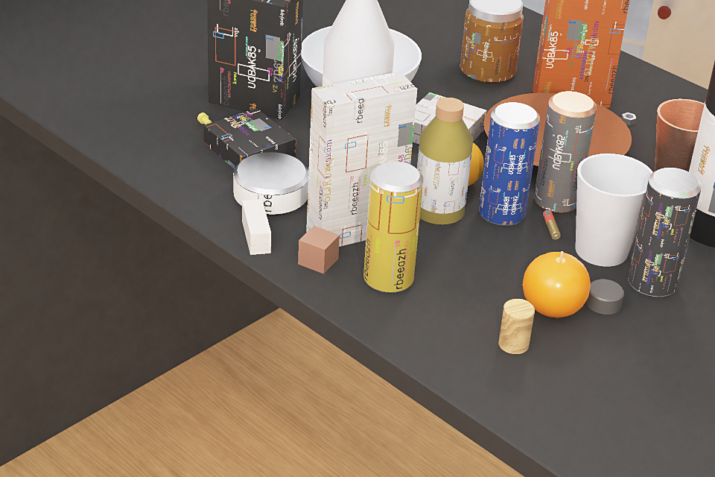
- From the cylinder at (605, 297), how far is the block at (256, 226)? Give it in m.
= 0.37
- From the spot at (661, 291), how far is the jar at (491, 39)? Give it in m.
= 0.47
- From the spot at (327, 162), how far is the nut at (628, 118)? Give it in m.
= 0.49
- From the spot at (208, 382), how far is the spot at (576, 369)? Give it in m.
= 1.31
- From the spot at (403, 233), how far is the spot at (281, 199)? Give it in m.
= 0.19
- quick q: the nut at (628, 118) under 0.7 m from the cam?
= no
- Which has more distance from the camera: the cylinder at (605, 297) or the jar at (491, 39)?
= jar
